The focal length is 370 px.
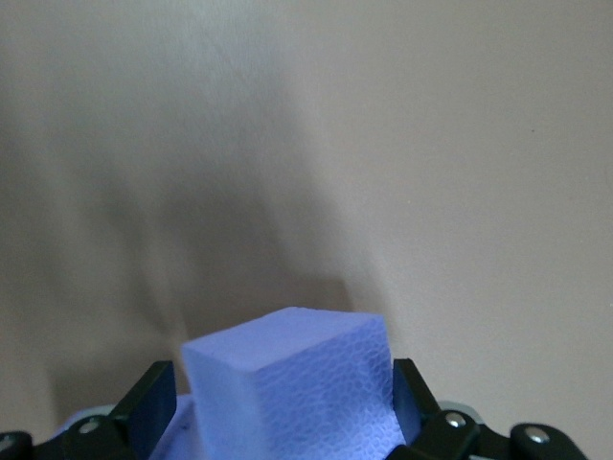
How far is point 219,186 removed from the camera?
0.193 m

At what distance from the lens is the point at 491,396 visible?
20.1 centimetres

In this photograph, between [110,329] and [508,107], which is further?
[508,107]

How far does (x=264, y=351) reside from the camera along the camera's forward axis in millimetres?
132

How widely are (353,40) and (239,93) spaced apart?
7.0 centimetres

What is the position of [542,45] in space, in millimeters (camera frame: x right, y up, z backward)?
(136, 108, -213)

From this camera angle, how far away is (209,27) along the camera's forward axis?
0.645 ft

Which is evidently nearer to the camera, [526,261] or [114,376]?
[114,376]

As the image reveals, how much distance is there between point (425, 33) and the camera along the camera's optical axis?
20.7 cm

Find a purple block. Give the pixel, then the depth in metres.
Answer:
(298, 383), 0.123 metres

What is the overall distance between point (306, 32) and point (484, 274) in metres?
0.165

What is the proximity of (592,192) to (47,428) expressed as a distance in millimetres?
316

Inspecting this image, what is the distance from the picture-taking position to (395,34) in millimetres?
206

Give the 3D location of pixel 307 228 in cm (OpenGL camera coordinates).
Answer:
(0.0, 0.2, -19.6)

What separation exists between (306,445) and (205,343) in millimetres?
62

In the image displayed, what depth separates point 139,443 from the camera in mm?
117

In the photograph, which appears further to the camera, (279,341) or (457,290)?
(457,290)

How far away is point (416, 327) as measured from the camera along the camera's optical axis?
0.199 metres
